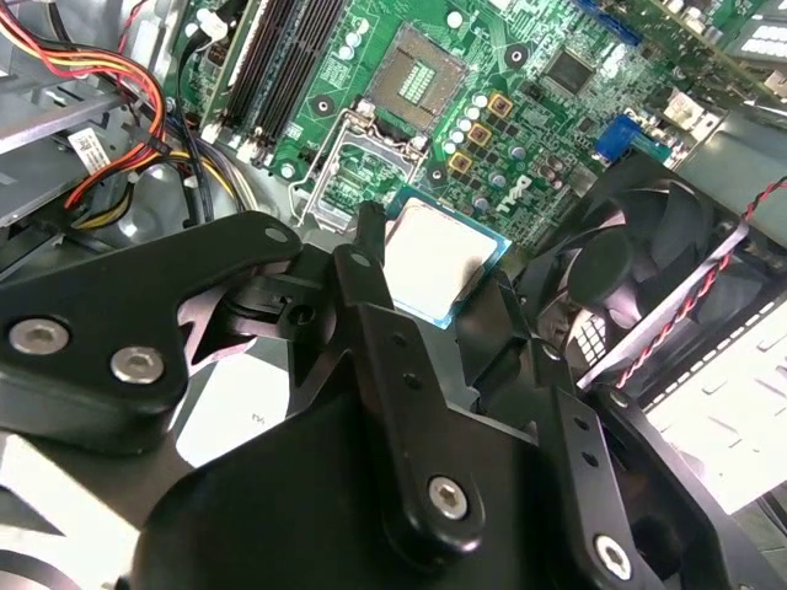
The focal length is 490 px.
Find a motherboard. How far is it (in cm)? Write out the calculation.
Position in the image: (482, 103)
Edges: (202, 125), (685, 125)
Size in pixels = 685 - 202 = 483 px
True size ≈ 25.1 cm
Distance = focal length * true size / size in pixels = 490 * 25.1 / 483 = 25.5 cm
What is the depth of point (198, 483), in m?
0.058
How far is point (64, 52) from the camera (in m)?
0.207
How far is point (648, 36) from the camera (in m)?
0.219
